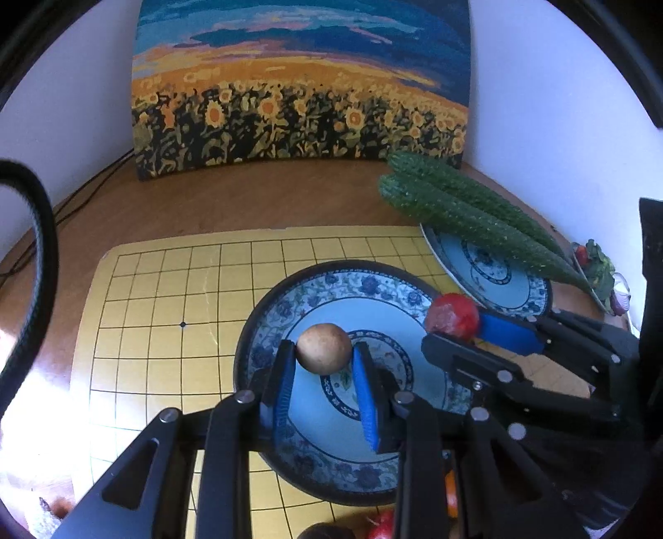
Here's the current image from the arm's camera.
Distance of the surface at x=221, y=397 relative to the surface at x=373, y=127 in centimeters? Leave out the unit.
33.8

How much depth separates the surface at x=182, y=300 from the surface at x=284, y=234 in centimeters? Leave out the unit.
4.8

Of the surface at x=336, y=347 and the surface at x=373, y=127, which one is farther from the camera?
surface at x=373, y=127

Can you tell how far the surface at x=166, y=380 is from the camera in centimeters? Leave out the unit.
11.8

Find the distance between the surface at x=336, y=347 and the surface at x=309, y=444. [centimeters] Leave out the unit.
5.3

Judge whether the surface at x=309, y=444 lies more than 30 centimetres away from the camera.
no

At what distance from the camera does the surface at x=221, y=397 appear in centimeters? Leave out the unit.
12.0

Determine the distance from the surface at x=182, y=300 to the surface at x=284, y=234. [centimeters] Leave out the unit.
9.4

